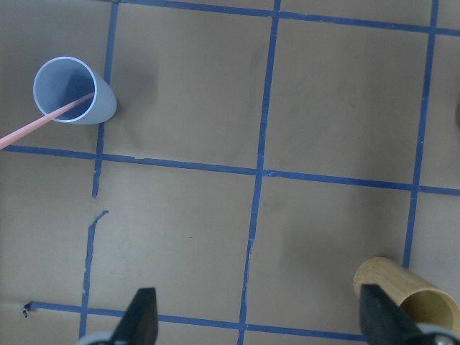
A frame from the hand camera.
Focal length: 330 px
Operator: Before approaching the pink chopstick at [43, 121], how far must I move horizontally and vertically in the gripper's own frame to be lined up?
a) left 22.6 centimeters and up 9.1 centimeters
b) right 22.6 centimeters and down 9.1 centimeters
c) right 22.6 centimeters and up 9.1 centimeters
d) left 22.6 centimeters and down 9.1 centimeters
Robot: a) left 22.6 centimeters and up 9.1 centimeters
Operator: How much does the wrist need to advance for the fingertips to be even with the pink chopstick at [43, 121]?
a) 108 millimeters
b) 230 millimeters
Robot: b) 230 millimeters
